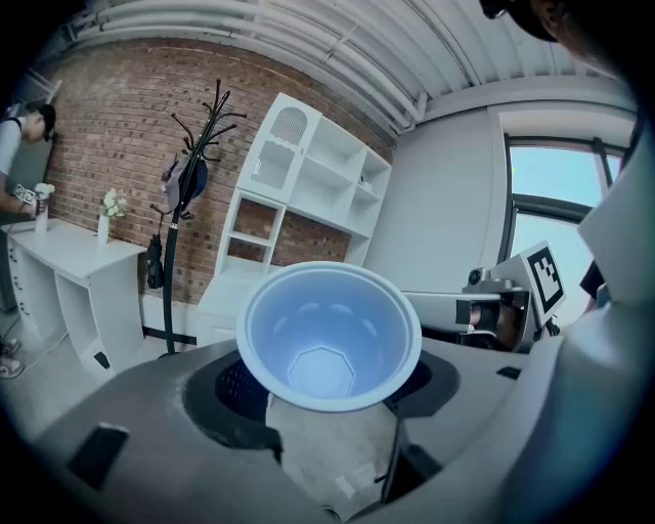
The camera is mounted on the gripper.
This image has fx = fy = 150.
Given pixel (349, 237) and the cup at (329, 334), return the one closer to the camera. The cup at (329, 334).
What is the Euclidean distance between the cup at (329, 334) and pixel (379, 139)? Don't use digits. One hundred ninety-nine centimetres.
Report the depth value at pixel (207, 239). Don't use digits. Ninety-five centimetres.
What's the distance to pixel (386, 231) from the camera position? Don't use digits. One hundred forty centimetres.
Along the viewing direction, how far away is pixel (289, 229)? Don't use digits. One hundred twenty-two centimetres.
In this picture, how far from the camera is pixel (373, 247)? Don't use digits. One hundred forty-nine centimetres.
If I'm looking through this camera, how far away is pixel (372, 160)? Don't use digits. One hundred twelve centimetres.
